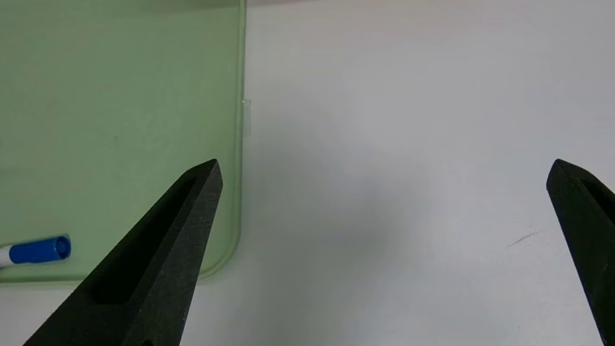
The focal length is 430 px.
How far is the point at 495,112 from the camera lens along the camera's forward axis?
1.013ft

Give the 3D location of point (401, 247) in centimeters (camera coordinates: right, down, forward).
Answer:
(6.6, 5.2, 29.5)

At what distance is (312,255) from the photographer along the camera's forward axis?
306 millimetres

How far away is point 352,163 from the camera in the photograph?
0.320m

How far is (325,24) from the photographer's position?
0.357 m

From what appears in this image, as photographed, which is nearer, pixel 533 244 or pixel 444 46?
pixel 533 244

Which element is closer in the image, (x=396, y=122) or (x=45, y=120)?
(x=396, y=122)

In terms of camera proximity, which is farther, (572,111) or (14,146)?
(14,146)

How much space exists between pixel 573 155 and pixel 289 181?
0.675 feet

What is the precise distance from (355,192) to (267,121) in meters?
0.091

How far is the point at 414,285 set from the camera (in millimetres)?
286

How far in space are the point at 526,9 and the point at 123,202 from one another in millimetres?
349

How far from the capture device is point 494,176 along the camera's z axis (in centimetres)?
29.6

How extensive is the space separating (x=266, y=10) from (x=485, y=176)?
0.225 metres

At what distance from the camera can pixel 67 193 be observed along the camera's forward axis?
358mm

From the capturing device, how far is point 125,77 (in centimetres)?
37.9

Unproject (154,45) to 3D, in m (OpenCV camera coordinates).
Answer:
(-0.129, -0.108, 0.382)

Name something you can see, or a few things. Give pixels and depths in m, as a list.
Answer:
- whiteboard marker (6, 255): 0.340 m
